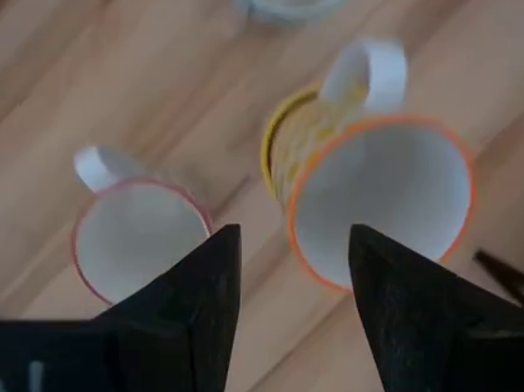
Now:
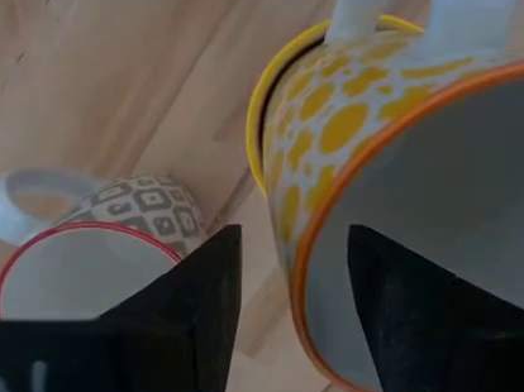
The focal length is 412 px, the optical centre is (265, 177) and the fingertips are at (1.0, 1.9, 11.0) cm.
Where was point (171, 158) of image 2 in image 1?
[194, 156]
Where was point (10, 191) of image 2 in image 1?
[100, 152]
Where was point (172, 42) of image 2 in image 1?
[209, 76]
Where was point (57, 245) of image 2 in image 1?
[124, 196]
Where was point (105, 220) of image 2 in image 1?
[162, 183]
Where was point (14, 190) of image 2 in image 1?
[102, 152]
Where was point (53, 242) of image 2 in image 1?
[123, 194]
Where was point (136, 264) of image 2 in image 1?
[175, 220]
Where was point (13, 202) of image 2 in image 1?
[99, 162]
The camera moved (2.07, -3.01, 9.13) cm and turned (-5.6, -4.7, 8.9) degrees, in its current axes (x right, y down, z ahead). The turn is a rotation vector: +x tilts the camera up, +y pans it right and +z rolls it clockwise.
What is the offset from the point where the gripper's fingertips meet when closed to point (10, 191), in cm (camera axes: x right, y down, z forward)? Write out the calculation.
Match in image 1: (100, 152)
Lens distortion: small
Corrected for the turn = (100, 152) rotated by (5.6, 4.7, -8.9) degrees = (132, 136)
Disparity in x = 132 − 10 = 122 px
Pixels from centre = 132 − 265 = -133 px
Depth = (focal length × move right − pixels from centre × move ahead) / disparity = (412 × 2.07 − (-133) × 9.13) / 122 = (852.84 − (-1214.29)) / 122 = 2067.13 / 122 = 16.9 cm
Right of the camera = (x − centre x) × depth / focal length = (10 − 265) × 16.9 / 412 = -10.5 cm
Down from the camera = (y − centre y) × depth / focal length = (191 − 177) × 16.9 / 412 = 0.6 cm
From the fingertips = (right, down, depth) − fingertips = (-10.5, 0.6, 16.9) − (1.0, 1.9, 11.0) = (-11.5, -1.3, 5.9) cm
Is that point where the fingertips would close? no
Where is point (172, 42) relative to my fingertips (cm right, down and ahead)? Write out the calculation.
Match in image 1: (209, 76)
Lens distortion: small
Corrected for the turn = (209, 76) rotated by (5.6, 4.7, -8.9) degrees = (224, 41)
Disparity in x = 224 − 172 = 52 px
Pixels from centre = 224 − 265 = -41 px
Depth = (focal length × move right − pixels from centre × move ahead) / disparity = (412 × 2.07 − (-41) × 9.13) / 52 = (852.84 − (-374.33)) / 52 = 1227.17 / 52 = 23.6 cm
Right of the camera = (x − centre x) × depth / focal length = (172 − 265) × 23.6 / 412 = -5.3 cm
Down from the camera = (y − centre y) × depth / focal length = (42 − 177) × 23.6 / 412 = -7.7 cm
From the fingertips = (right, down, depth) − fingertips = (-5.3, -7.7, 23.6) − (1.0, 1.9, 11.0) = (-6.3, -9.6, 12.6) cm
Is that point where the fingertips would close? no
